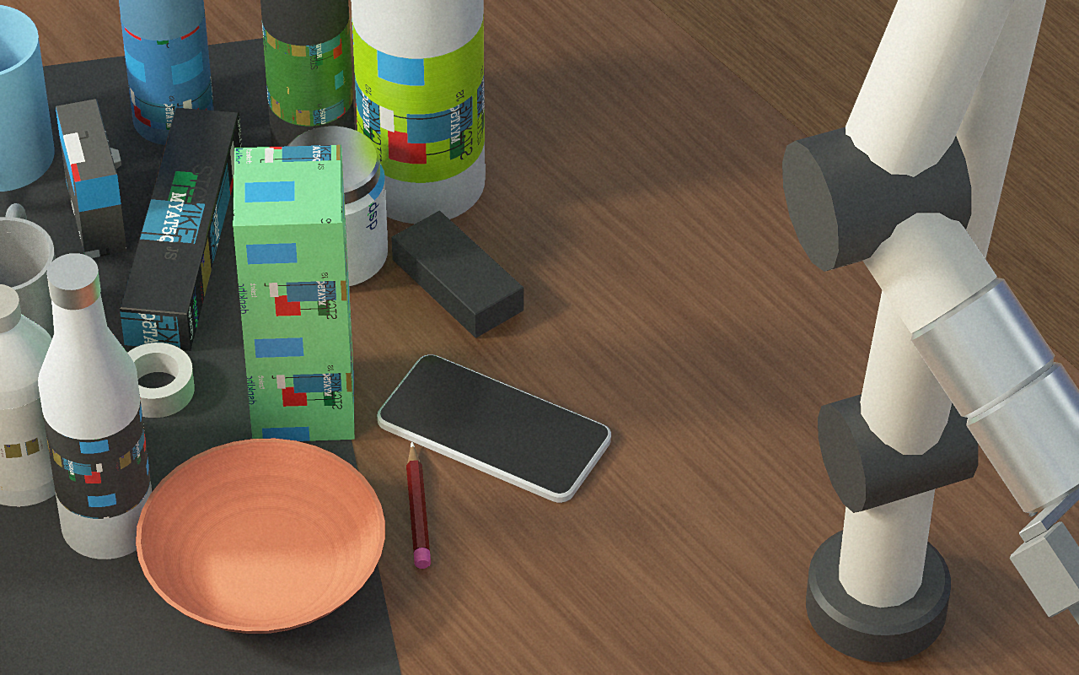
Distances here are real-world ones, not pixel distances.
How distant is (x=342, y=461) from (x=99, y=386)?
7.36 inches

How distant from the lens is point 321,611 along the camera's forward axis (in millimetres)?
2032

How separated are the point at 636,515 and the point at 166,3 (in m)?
0.488

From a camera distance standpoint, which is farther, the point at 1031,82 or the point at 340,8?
the point at 1031,82

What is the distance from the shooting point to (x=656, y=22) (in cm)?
243.2

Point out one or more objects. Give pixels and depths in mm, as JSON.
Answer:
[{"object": "box", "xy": [458, 273], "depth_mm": 2223}]

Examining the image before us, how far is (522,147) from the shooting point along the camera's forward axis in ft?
7.682

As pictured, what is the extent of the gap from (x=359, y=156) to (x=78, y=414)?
315 millimetres

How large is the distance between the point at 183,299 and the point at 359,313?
12.3 cm

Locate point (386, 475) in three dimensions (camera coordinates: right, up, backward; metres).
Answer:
(-0.099, -0.089, -2.133)

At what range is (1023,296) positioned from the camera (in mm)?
3330

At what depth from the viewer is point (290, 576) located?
207.0 centimetres

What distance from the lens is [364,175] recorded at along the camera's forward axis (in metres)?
2.185

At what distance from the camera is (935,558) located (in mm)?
2043

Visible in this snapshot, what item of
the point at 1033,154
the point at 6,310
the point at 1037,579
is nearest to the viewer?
the point at 1037,579

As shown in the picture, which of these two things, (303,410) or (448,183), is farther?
(448,183)

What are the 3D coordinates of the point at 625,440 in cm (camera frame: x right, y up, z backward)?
(5.7, -6.7, -215.5)

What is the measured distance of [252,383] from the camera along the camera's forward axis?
2.107 metres
